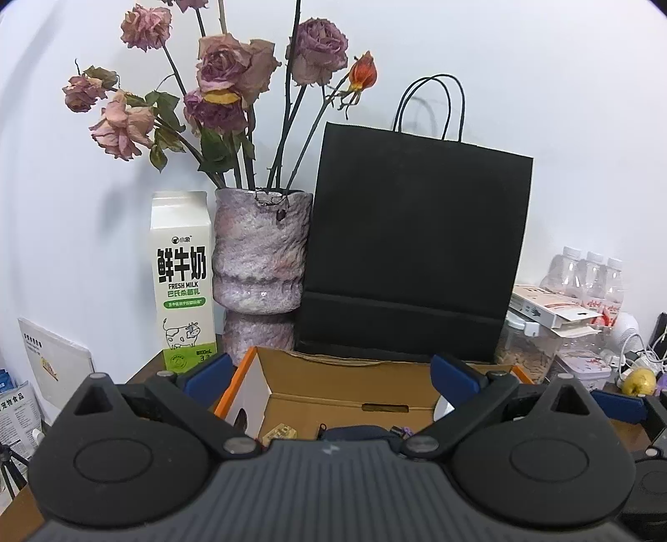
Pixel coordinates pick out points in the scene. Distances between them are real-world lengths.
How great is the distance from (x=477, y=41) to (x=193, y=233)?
505mm

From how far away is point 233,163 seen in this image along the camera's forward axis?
32.8 centimetres

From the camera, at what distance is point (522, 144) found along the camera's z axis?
0.387m

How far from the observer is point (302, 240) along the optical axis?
37.0 centimetres

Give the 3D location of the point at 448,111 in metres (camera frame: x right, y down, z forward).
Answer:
(0.173, -0.246, 0.392)

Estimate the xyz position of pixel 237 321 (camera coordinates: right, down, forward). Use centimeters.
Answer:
(-12.3, 5.6, 38.8)

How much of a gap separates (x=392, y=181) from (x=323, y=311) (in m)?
0.170

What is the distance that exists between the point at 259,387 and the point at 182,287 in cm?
14.3

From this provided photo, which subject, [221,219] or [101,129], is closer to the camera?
[101,129]

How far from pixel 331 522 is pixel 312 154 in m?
0.447

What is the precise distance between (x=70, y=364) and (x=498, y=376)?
94.5cm

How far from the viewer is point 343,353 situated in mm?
376

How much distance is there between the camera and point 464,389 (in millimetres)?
103

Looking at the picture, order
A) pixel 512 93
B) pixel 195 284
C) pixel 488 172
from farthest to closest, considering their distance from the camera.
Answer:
pixel 512 93 > pixel 195 284 > pixel 488 172

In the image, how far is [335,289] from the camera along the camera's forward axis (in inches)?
14.31

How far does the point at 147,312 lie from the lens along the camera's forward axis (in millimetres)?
531

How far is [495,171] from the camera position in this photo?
303 millimetres

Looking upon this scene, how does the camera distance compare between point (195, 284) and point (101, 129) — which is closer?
point (101, 129)

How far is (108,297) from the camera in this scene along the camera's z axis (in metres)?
0.535

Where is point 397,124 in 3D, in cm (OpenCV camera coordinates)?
(9.3, -22.0, 40.2)

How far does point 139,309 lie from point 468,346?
58.3 centimetres

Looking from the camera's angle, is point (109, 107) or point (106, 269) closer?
point (109, 107)

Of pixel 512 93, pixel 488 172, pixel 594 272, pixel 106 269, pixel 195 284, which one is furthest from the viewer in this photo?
pixel 106 269
